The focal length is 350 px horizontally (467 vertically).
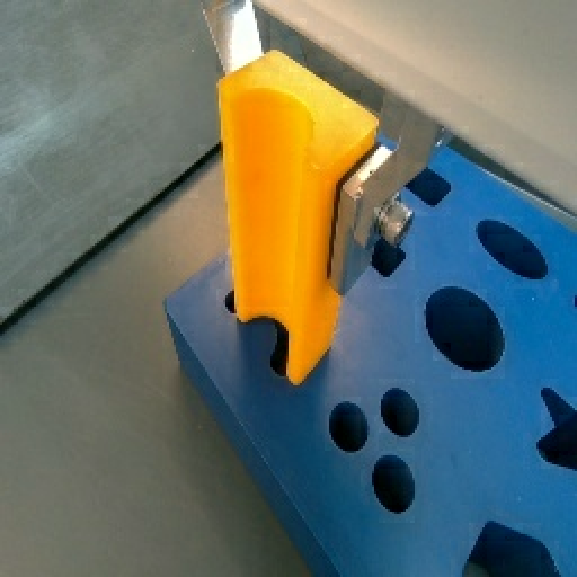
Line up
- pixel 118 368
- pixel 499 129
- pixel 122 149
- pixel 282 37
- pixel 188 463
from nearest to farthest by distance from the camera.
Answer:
pixel 499 129 → pixel 188 463 → pixel 118 368 → pixel 122 149 → pixel 282 37

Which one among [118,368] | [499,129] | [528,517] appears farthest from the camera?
[118,368]

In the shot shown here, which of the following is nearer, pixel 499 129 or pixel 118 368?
pixel 499 129

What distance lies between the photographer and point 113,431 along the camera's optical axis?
0.697 feet

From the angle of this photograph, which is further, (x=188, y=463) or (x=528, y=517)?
(x=188, y=463)

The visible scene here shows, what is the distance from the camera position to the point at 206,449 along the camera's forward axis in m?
0.21

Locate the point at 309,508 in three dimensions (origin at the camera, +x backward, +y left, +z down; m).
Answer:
(-0.149, -0.012, 0.070)

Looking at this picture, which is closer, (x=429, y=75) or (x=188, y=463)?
(x=429, y=75)

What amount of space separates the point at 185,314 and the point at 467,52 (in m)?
0.16

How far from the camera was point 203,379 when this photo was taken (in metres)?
0.19

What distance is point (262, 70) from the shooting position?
125 mm

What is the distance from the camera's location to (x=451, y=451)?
6.39 inches

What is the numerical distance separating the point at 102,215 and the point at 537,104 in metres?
0.29

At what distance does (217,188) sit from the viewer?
1.053 ft

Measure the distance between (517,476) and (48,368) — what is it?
272 millimetres

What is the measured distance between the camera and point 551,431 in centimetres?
16.9

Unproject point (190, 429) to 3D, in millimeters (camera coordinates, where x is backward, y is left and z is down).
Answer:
(-215, 56, 65)

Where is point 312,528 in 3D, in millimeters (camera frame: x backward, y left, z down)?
(-145, -13, 75)

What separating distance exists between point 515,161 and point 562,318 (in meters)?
0.18

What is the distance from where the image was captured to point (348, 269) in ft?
0.42

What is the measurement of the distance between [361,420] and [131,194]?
23.0 cm

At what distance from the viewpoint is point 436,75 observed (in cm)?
7.0

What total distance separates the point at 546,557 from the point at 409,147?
5.63 inches
